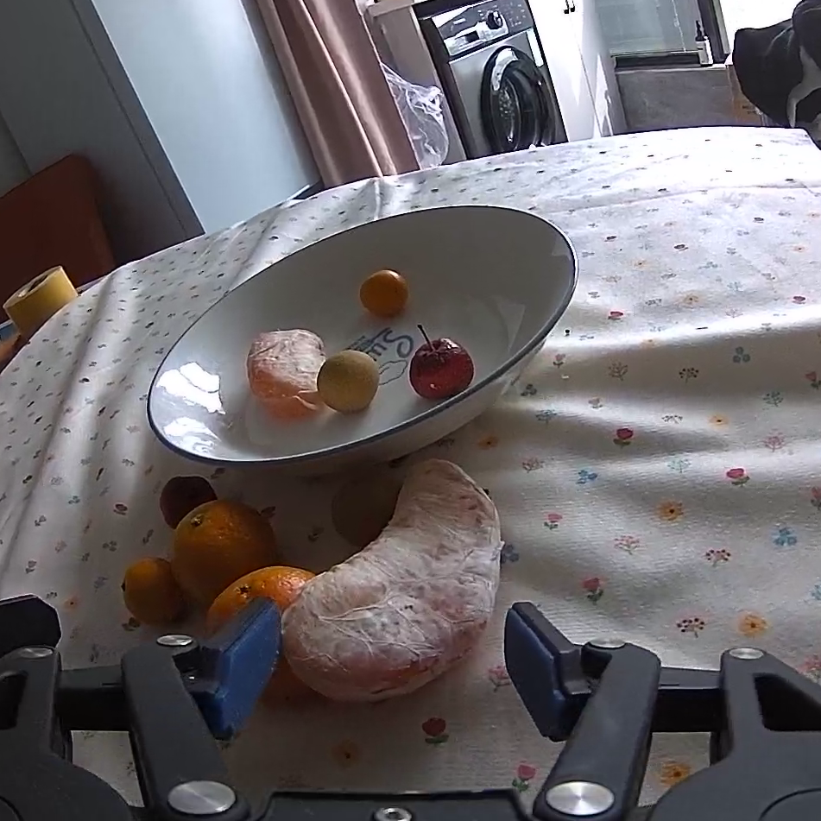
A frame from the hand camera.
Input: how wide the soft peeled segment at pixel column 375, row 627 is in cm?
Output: 4.2 centimetres.
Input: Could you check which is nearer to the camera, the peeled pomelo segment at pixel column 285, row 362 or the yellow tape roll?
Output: The peeled pomelo segment.
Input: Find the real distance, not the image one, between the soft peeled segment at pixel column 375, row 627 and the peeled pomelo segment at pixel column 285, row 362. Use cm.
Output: 16.6 centimetres.
